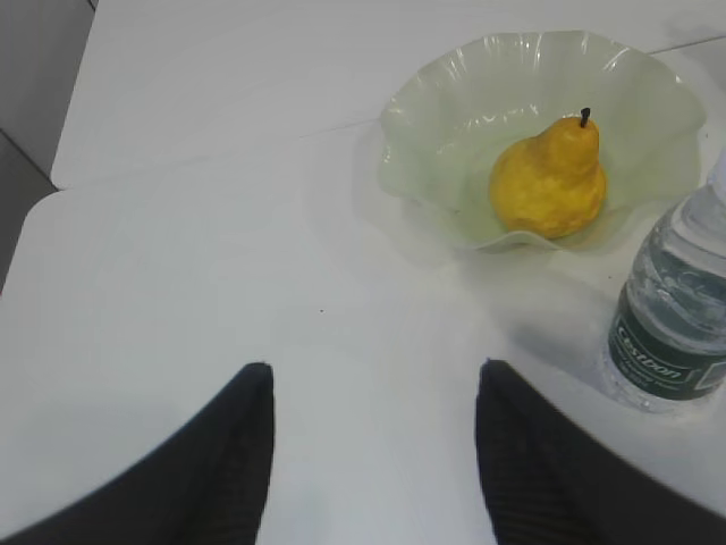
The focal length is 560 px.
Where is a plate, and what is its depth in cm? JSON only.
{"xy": [454, 102], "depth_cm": 45.7}
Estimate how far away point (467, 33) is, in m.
0.55
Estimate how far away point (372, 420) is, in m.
0.34
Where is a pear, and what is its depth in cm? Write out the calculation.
Position in the image: (550, 183)
Endpoints: (532, 137), (573, 233)
Span in the image = sqrt((573 - 532)**2 + (233 - 137)**2) = 104 px
Real span ~ 6.8 cm
Depth = focal length * real span / span in the image = 560 * 6.8 / 104 = 36.6 cm
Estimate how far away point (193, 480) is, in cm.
7.4
